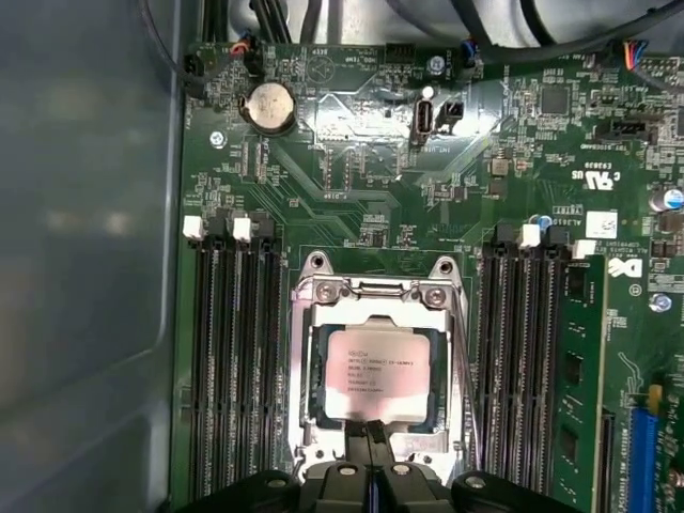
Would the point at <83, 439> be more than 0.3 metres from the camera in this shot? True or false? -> False.
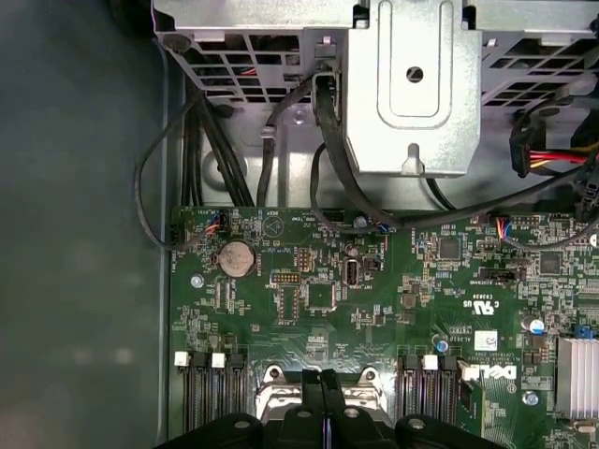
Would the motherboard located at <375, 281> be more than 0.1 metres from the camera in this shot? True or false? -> True.
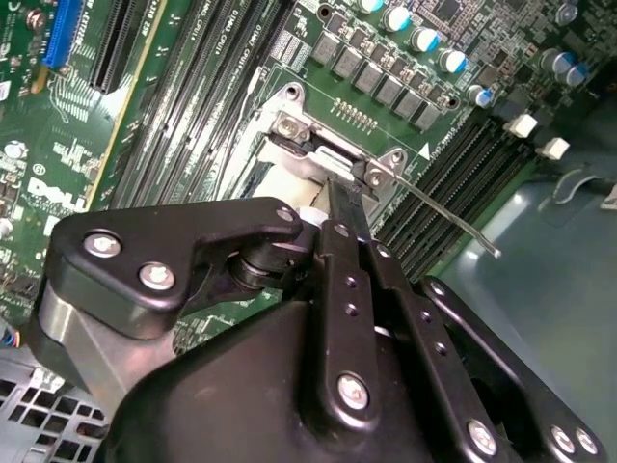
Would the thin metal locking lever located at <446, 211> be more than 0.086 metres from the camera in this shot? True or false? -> True.
